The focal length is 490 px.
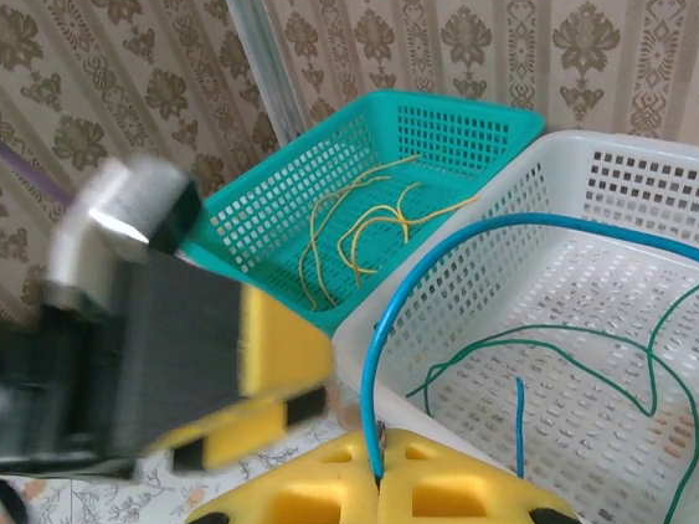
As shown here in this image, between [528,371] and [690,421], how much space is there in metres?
0.119

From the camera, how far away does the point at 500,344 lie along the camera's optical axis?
427 millimetres

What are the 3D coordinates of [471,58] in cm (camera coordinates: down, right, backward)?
(-25.2, 15.1, -59.7)

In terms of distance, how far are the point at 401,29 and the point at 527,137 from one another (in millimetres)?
255

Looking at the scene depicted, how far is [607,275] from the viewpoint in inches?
17.99

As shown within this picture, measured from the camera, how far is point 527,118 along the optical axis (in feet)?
1.685

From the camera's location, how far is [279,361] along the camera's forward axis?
0.152 metres

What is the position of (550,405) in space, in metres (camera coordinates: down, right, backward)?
(0.113, 0.159, -0.374)

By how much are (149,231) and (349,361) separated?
173 millimetres

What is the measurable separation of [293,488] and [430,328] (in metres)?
0.347

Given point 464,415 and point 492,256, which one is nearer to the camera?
point 464,415

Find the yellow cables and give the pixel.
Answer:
[361, 227]

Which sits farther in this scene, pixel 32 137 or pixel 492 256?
pixel 32 137

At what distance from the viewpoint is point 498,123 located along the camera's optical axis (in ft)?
1.792

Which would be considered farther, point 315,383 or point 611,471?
point 611,471

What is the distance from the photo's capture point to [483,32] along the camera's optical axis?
565 mm

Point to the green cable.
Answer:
(554, 330)

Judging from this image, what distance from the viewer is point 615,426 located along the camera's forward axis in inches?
13.72

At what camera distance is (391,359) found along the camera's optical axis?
15.13 inches
